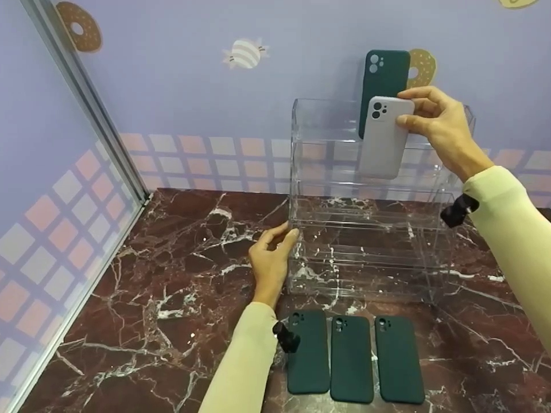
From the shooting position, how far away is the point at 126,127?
796 mm

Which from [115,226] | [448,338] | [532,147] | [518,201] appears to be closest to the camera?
[518,201]

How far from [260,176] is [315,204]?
169 mm

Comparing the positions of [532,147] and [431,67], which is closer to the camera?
[431,67]

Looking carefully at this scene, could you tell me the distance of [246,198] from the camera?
86.2cm

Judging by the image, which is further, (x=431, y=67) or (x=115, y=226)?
(x=115, y=226)

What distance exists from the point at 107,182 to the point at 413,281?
78.6cm

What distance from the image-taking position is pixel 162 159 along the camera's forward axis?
85.3 centimetres

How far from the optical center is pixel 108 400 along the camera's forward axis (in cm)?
53.3

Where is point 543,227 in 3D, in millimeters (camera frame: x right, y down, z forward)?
(320, 26, 329)

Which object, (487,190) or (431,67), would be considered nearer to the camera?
(487,190)

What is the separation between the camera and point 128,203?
89.9 centimetres

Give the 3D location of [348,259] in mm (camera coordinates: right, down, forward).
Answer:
(173, 125, 695)

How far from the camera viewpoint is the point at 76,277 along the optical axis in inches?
29.26

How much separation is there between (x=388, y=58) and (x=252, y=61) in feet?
0.90

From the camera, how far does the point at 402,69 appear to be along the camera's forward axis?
495 mm

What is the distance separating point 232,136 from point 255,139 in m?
0.06

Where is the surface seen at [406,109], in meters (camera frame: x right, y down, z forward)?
(0.214, -0.158, 0.473)

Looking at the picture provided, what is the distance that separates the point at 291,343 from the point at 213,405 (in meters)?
0.15

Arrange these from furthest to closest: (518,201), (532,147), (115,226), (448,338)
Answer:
(115,226)
(532,147)
(448,338)
(518,201)

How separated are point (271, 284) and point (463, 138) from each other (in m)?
0.38

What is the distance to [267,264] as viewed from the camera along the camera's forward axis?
1.761 feet

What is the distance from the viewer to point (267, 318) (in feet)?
1.58
